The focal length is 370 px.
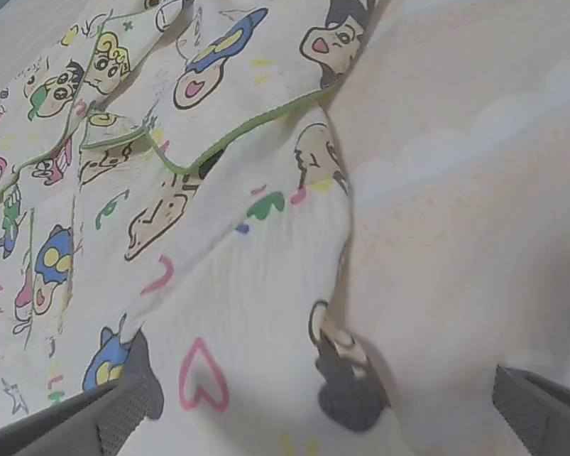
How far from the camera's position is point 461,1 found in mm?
136

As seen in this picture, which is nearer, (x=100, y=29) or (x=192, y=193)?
(x=192, y=193)

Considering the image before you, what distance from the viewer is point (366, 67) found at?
0.145 m

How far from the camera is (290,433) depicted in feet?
0.308

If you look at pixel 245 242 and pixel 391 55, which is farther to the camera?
pixel 391 55

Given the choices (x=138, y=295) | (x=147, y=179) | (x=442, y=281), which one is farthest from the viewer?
(x=147, y=179)

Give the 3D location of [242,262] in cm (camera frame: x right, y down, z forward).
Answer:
(-1.3, 1.0, 11.0)

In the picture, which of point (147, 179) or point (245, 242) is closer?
point (245, 242)

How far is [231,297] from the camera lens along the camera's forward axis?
0.358ft

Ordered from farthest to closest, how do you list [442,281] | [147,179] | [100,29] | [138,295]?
1. [100,29]
2. [147,179]
3. [138,295]
4. [442,281]

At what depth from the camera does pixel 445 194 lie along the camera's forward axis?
11.0 centimetres

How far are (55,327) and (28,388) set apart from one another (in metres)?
0.037

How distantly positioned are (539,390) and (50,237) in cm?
23.2

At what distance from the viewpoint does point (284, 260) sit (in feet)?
0.349

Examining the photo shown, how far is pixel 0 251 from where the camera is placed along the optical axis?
0.730ft

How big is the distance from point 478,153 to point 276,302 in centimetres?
8.0

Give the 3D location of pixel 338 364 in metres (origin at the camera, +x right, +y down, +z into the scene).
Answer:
(0.014, 0.036, 0.094)

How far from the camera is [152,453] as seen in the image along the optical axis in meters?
0.114

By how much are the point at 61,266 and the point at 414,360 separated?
0.568ft

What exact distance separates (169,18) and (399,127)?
0.604 feet

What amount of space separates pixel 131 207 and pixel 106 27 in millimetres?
170

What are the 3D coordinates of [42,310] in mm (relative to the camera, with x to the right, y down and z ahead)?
(-126, 45, 172)

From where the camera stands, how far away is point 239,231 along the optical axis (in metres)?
0.114
